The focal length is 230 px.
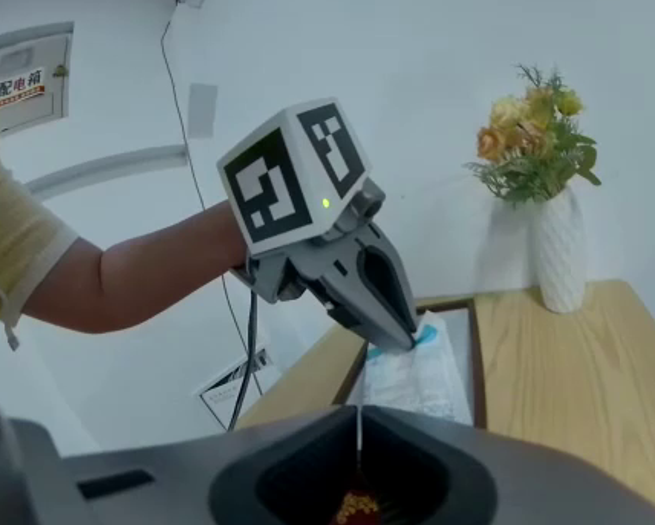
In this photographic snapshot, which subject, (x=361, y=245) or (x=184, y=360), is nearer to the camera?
(x=361, y=245)

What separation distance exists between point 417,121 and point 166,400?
98.2 cm

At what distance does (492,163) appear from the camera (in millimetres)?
202

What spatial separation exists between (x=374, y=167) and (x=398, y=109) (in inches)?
4.77

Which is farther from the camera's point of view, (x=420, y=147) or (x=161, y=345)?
(x=161, y=345)

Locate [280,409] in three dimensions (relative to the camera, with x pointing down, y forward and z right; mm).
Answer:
(235, 329, -81)

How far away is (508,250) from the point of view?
1.088 feet

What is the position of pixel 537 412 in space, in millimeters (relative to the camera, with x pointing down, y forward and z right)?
(138, 138, 198)

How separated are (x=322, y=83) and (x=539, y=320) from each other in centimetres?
61.5

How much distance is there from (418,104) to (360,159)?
1.066ft

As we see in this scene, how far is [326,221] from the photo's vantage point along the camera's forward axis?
115 millimetres

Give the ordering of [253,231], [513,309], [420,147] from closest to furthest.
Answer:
[253,231] → [513,309] → [420,147]

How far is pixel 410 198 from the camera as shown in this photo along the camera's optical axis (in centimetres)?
42.6

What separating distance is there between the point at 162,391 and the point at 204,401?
5.50 inches

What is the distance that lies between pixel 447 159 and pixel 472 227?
12.6 centimetres

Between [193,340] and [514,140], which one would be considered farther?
[193,340]

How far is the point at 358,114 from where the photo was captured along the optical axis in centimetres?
43.7

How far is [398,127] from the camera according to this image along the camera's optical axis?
1.298 ft

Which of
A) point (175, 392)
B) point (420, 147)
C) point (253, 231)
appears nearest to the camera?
point (253, 231)

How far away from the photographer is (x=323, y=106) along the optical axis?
0.419 ft

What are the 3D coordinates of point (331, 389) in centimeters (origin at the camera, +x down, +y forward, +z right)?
(19.8, 32.9, 0.3)

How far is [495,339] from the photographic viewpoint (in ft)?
0.853

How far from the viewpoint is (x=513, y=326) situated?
0.856 feet
